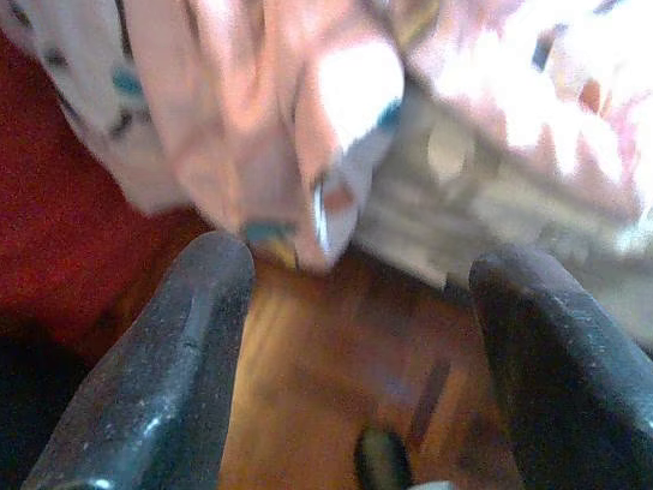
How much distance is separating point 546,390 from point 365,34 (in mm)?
207

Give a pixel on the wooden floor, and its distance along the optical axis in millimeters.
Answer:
(325, 396), 681 millimeters

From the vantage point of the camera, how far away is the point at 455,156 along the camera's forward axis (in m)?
0.307

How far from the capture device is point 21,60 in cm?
40.2

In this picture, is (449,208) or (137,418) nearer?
(137,418)

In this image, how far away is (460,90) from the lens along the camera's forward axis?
0.269 meters

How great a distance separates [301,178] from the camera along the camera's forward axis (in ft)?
0.911

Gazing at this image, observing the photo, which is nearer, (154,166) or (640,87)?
(640,87)

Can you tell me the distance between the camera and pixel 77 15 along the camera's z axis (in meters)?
0.326

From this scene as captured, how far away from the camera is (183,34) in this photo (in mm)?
288

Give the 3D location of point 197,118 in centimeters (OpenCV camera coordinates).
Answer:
(-8.6, -8.4, 32.4)

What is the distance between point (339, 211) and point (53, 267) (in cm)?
37.5

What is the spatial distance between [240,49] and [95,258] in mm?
413

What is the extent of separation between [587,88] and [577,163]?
0.139ft

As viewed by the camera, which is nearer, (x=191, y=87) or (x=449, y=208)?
(x=191, y=87)

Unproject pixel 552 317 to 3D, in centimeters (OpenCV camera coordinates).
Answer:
(3.3, 1.1, 7.1)

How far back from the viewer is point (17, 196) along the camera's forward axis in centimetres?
45.1

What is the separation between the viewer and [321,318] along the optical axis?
0.700 metres
